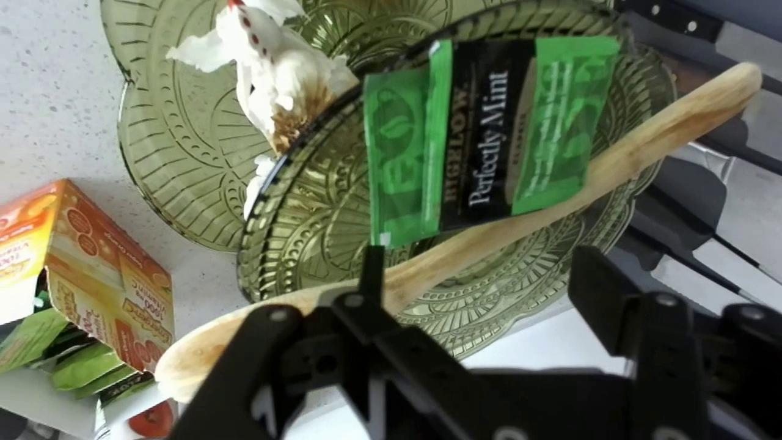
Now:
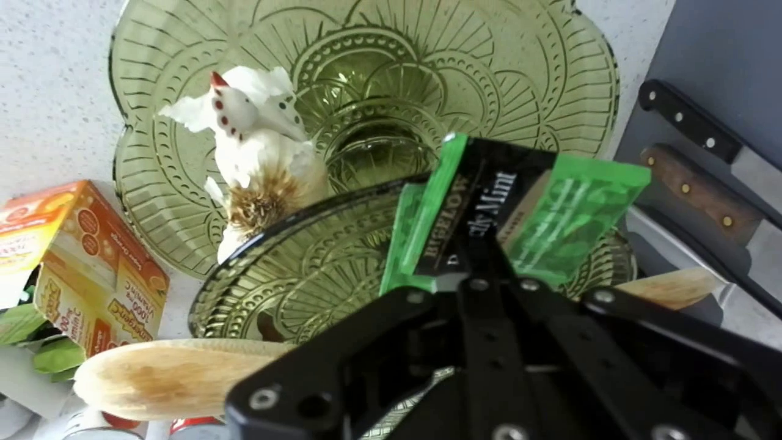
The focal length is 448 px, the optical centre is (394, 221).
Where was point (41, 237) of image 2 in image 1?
[35, 242]
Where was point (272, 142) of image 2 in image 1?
[307, 59]
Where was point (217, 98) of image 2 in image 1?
[243, 15]
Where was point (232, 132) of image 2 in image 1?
[264, 52]
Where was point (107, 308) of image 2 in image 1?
[122, 308]
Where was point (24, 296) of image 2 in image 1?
[38, 302]
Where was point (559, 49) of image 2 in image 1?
out of view
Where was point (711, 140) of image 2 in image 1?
[692, 24]
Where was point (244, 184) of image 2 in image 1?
[288, 107]
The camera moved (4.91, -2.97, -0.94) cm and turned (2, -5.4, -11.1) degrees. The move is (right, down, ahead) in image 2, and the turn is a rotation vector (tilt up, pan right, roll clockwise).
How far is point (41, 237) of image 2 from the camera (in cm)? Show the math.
Same point in image 1: (35, 242)
Lens distortion: small
Corrected for the turn = (35, 242) rotated by (-2, 5.4, 11.1) degrees = (101, 195)
Shift in x = 101 - 41 = 60 px
Pixels from centre = 101 - 394 = -293 px
Depth = (focal length × move right - pixels from centre × move ahead) / shift = (448 × 4.91 - (-293) × (-0.94)) / 60 = (2199.68 - 275.42) / 60 = 1924.26 / 60 = 32.1 cm
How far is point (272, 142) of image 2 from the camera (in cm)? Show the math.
Same point in image 1: (307, 59)
Lens distortion: small
Corrected for the turn = (307, 59) rotated by (-2, 5.4, 11.1) degrees = (381, 69)
Shift in x = 381 - 272 = 109 px
Pixels from centre = 381 - 394 = -13 px
Depth = (focal length × move right - pixels from centre × move ahead) / shift = (448 × 4.91 - (-13) × (-0.94)) / 109 = (2199.68 - 12.22) / 109 = 2187.46 / 109 = 20.1 cm
